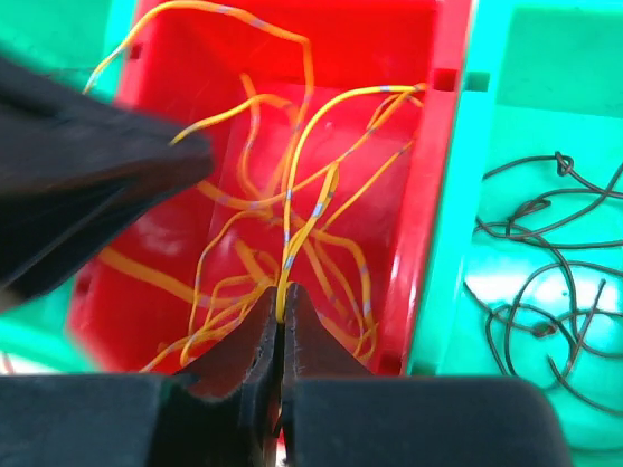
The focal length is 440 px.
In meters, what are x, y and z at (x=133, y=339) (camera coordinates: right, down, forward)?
(-0.074, 0.044, 0.182)

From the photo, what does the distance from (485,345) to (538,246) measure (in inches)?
1.92

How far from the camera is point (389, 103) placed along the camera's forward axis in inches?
8.36

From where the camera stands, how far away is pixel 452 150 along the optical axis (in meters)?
0.133

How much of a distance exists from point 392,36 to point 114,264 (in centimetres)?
13.6

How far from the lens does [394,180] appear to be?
0.206 metres

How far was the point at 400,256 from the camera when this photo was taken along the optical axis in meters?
0.135

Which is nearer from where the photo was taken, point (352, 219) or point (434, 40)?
point (434, 40)

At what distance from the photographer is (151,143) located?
131 mm

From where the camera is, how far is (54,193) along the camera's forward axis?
11.5 centimetres

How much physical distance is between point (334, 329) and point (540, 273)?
3.67 inches

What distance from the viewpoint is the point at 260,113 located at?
0.228 meters

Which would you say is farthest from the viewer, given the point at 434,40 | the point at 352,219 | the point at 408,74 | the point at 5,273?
the point at 352,219

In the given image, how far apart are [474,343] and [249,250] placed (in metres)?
0.114

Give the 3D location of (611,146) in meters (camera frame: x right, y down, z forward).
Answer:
(0.128, -0.037, 0.190)

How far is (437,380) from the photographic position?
0.034m

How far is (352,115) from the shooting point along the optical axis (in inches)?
8.50

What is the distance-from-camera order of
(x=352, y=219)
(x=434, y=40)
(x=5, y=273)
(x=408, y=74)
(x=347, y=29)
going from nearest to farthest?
1. (x=5, y=273)
2. (x=434, y=40)
3. (x=347, y=29)
4. (x=408, y=74)
5. (x=352, y=219)

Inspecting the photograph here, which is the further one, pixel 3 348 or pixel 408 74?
pixel 3 348

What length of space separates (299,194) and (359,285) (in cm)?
5.3

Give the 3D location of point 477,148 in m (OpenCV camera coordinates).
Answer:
(0.049, -0.025, 0.131)

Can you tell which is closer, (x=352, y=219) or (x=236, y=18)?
(x=236, y=18)

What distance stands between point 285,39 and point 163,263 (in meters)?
0.109
